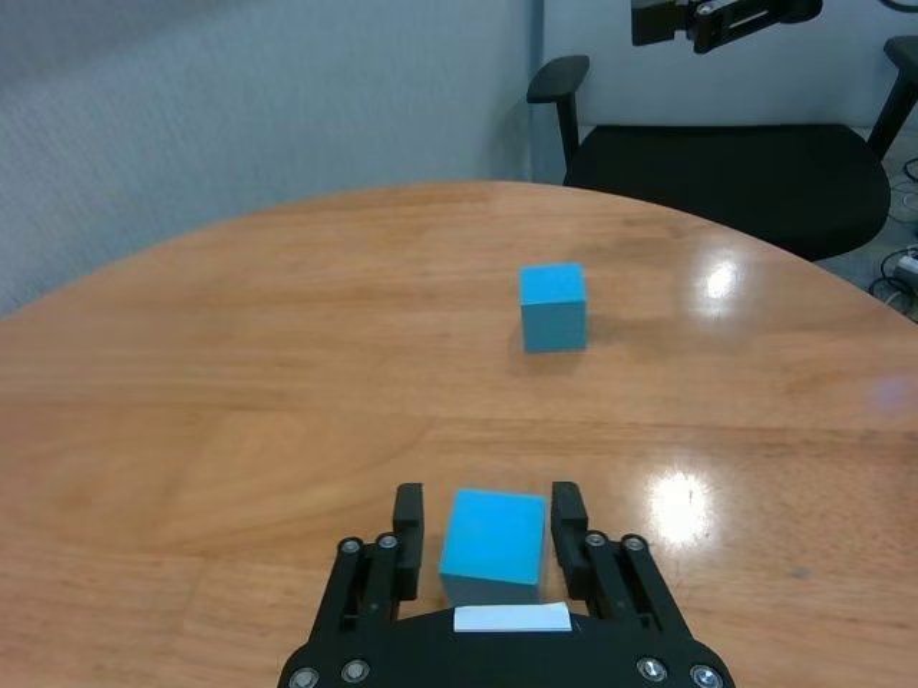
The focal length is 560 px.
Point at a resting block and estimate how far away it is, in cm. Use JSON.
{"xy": [492, 551], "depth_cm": 17.0}
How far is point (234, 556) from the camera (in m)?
0.217
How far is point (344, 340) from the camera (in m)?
0.306
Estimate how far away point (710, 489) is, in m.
0.208
